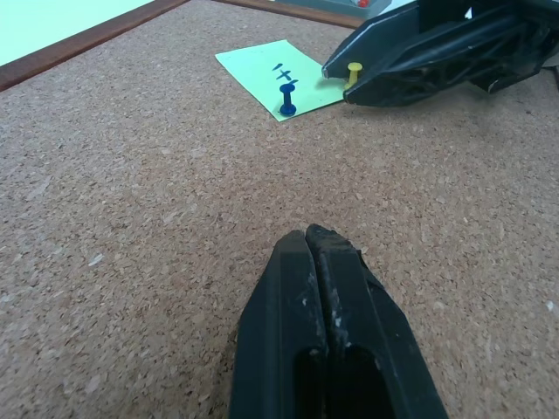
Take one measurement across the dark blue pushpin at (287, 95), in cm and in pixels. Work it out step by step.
True span: about 1.4 cm
Edges: (287, 84), (287, 115)
Span in the image = 115 - 84 = 31 px
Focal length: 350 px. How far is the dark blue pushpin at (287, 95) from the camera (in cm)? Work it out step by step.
Distance = focal length * true span / span in the image = 350 * 1.4 / 31 = 15.8 cm
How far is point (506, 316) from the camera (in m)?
0.10
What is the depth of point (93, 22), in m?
0.24
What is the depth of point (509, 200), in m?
0.13
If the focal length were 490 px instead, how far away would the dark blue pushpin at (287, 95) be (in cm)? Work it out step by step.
Distance = focal length * true span / span in the image = 490 * 1.4 / 31 = 22.1 cm
